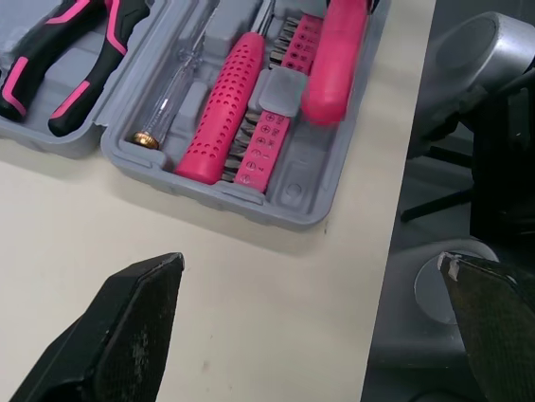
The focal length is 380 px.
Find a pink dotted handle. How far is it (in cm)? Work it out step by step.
Location: (223, 105)
Edges: (208, 99), (243, 115)
Apparent size = √((243 − 208)² + (115 − 99)²) = 38 px
Actual size ≈ 2.1 cm
Distance = focal length × actual size / apparent size = 380 × 2.1 / 38 = 21.0 cm
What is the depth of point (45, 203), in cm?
19.2
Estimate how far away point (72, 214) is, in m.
0.192
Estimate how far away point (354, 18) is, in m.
0.170
